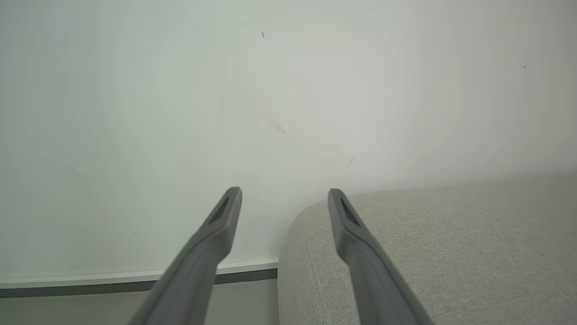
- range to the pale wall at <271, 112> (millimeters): 432
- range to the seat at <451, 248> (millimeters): 237
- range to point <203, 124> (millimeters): 429
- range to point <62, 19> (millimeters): 327
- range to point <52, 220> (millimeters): 483
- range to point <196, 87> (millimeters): 398
